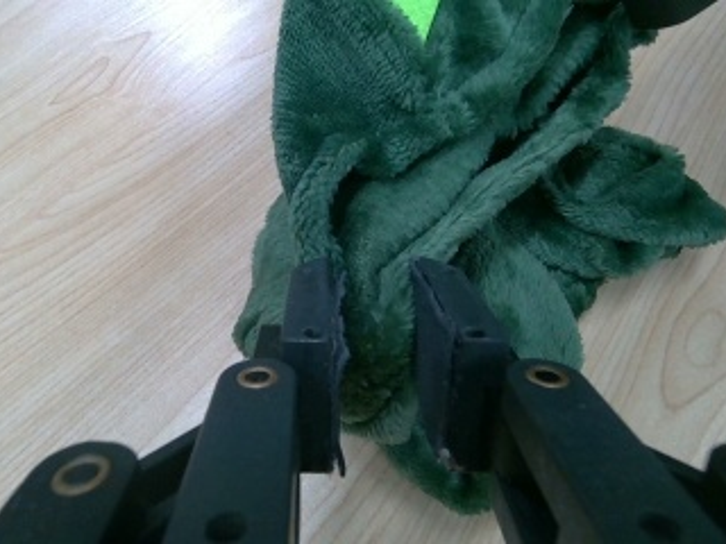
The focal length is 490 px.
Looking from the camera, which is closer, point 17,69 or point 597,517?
point 597,517

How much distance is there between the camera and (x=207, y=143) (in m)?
0.212

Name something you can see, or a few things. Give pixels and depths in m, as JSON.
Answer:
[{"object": "cloth", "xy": [475, 146], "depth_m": 0.106}]

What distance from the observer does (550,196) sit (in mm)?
167

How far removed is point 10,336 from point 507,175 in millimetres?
178

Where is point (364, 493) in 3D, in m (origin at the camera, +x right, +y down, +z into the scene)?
(0.000, 0.070, 0.157)

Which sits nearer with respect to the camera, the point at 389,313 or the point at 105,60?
the point at 389,313

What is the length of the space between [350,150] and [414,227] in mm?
20

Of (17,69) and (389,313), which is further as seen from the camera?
(17,69)

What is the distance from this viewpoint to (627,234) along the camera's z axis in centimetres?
16.7

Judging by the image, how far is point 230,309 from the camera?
180mm

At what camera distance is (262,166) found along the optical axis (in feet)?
0.686

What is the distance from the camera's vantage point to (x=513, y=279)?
150 mm

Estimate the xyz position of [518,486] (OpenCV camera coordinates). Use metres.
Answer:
(0.022, 0.031, 0.073)

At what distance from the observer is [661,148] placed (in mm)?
173

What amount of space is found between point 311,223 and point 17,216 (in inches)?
6.52

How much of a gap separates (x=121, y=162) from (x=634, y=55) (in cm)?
24.6

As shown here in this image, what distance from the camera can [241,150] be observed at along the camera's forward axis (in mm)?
212
